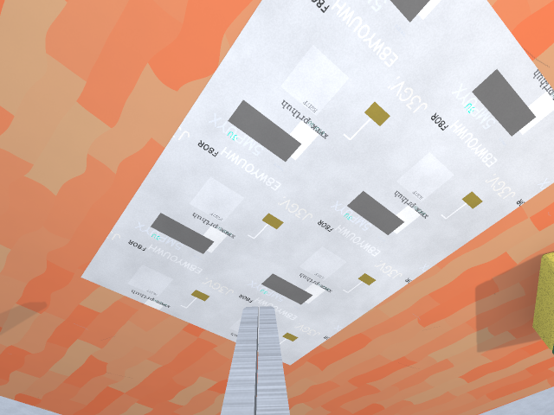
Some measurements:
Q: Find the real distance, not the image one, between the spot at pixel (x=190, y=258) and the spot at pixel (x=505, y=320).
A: 28.4 cm
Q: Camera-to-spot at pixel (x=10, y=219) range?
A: 22.1 cm
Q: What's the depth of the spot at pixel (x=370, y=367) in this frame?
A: 33.8 cm
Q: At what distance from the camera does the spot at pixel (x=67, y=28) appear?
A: 15.9 cm
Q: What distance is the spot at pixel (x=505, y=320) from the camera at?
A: 29.9 cm
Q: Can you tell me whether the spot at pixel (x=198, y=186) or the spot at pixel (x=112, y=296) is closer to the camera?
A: The spot at pixel (x=198, y=186)
